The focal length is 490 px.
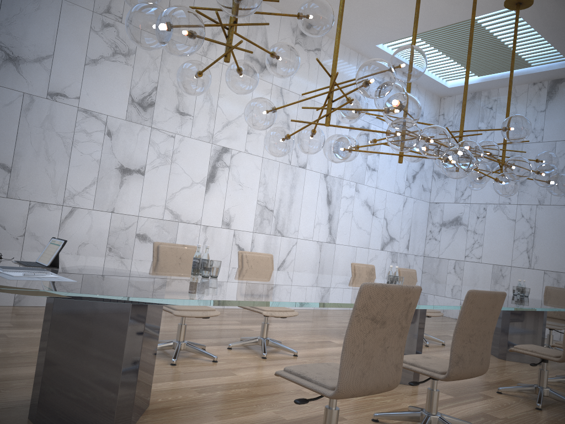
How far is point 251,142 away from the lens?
7944 mm

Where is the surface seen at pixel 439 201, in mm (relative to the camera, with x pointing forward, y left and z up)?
(11164, -3582, 233)

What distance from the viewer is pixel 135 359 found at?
8.83 ft

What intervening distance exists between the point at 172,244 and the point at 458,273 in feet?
25.2

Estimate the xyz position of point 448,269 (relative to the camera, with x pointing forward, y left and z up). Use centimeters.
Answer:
(1075, -366, -127)

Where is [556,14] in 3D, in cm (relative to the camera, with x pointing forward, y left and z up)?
(725, -407, 292)

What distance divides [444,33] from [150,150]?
544cm

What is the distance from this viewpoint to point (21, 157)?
575 centimetres

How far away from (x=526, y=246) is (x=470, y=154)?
6371 mm

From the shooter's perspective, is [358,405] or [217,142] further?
[217,142]

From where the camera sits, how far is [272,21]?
8.14 metres

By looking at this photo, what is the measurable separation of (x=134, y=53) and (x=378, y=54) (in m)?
4.92

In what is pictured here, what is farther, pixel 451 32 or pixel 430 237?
pixel 430 237

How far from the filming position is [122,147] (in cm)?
655

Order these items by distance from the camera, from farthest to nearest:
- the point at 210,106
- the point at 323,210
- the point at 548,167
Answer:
the point at 323,210 > the point at 210,106 > the point at 548,167

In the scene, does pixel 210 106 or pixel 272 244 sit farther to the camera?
pixel 272 244

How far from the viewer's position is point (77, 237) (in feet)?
20.3

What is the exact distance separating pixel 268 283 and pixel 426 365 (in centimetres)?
117

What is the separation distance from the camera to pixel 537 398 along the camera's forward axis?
4251 mm

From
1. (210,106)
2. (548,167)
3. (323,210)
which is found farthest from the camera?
(323,210)

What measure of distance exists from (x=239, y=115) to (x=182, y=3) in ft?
5.90

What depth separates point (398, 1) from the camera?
746 centimetres

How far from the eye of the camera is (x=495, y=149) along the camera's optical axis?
18.2 feet
